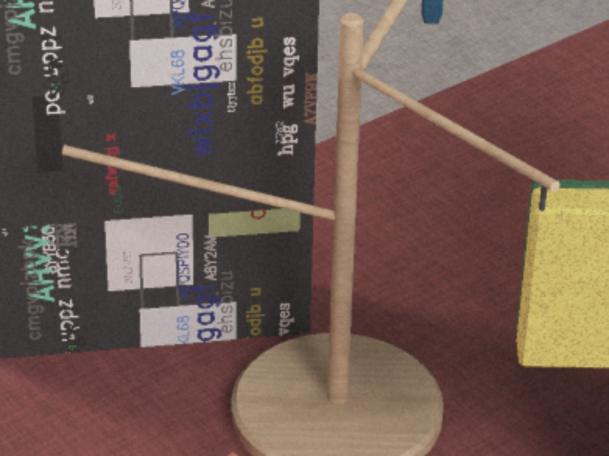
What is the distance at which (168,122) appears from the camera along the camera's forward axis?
47.90 inches

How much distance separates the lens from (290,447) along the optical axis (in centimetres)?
122.7

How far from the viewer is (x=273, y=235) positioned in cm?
127.9

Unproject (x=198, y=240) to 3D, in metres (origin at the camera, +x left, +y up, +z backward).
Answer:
(0.065, -0.008, -1.272)

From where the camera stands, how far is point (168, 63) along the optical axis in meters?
1.19

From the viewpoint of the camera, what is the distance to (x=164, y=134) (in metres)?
1.22

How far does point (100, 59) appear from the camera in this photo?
118.4 centimetres

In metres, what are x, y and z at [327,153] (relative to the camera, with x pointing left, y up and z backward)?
(-0.017, 0.053, -1.491)

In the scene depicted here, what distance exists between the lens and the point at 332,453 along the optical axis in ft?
4.01

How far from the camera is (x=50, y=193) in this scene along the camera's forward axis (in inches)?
48.61

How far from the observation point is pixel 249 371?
1280 millimetres

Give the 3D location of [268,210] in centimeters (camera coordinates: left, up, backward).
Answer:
(2.2, 1.0, -126.7)
